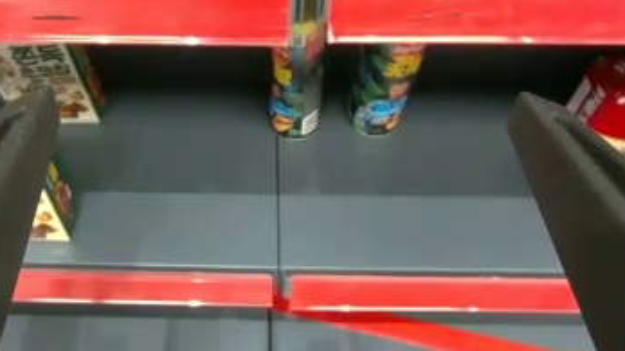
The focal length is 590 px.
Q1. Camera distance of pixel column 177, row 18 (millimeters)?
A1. I'd estimate 313 millimeters.

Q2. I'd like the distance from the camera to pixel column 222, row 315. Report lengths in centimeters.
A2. Approximately 95.0 centimeters.

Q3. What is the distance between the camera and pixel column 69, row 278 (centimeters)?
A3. Somewhere near 60.1 centimeters.

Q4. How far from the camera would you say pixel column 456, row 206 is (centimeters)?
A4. I'd say 67.2 centimeters.

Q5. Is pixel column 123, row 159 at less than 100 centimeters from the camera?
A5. yes

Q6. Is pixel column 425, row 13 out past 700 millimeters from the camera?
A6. no

